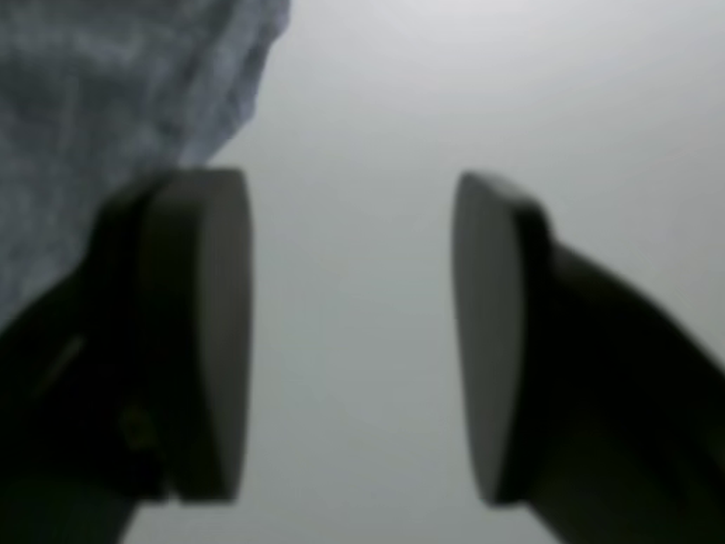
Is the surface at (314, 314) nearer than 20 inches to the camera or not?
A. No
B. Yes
B
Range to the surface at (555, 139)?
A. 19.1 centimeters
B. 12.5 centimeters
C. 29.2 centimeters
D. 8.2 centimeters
C
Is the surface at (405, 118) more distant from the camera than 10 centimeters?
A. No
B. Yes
B
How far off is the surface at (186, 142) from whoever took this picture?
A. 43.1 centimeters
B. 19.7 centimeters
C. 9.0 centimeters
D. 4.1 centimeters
B
